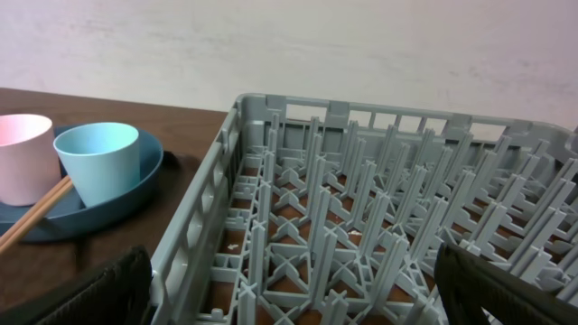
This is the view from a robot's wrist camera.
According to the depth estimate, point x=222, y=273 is 0.266 m from the camera.
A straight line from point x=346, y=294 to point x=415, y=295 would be 0.063 m long.
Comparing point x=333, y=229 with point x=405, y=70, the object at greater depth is point x=405, y=70.
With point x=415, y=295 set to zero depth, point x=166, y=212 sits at 0.081 m.
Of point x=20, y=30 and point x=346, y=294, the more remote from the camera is point x=20, y=30.
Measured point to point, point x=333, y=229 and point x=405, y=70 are 0.367 m apart.
